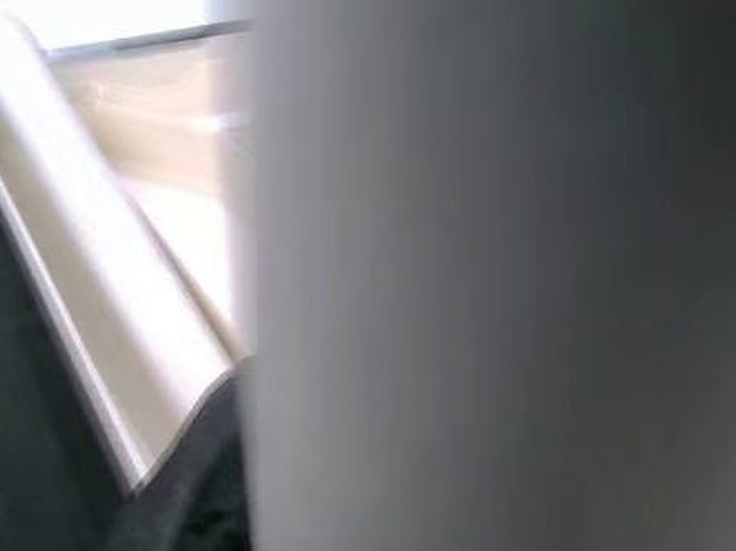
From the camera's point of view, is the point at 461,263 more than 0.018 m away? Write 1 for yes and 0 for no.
1
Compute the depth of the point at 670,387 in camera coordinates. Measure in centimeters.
4.7 cm
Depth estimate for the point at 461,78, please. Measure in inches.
1.5 in
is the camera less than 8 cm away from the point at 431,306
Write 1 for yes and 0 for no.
1
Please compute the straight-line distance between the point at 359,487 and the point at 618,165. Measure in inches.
1.3 in
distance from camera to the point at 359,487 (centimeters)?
5.6 cm
